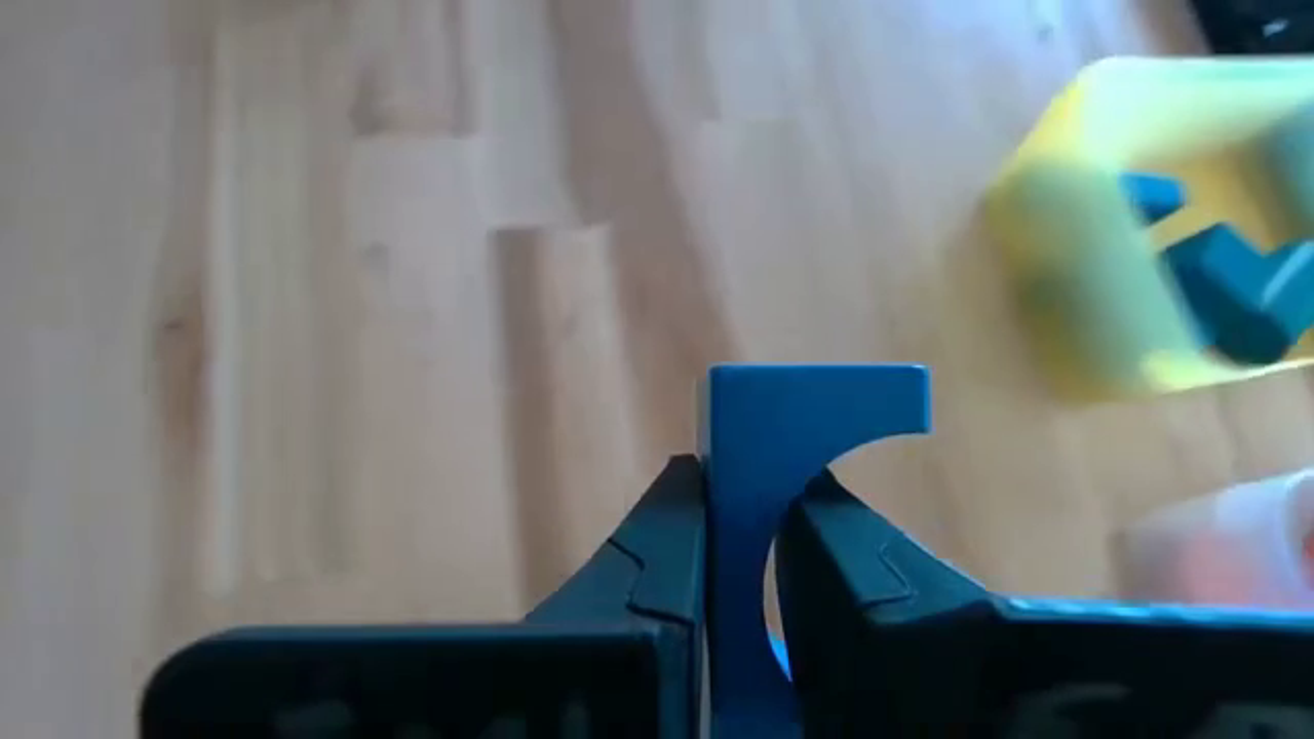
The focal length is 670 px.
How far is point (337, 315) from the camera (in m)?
0.22
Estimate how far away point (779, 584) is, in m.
0.08
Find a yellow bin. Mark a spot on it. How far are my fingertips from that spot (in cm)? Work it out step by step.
Where the fingertips would meet: pixel (734, 483), depth ≈ 10.9 cm
Yellow bin: pixel (1156, 115), depth ≈ 29.3 cm
Ahead = object depth - fingertip depth = 29.3 - 10.9 = 18.4 cm
Right of the fingertips ≈ 20.6 cm
Down from the fingertips ≈ -13.2 cm
Distance = √(ahead² + right² + down²) = √(18.4² + 20.6² + (-13.2)²) = 30.6 cm
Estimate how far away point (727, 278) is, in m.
0.26
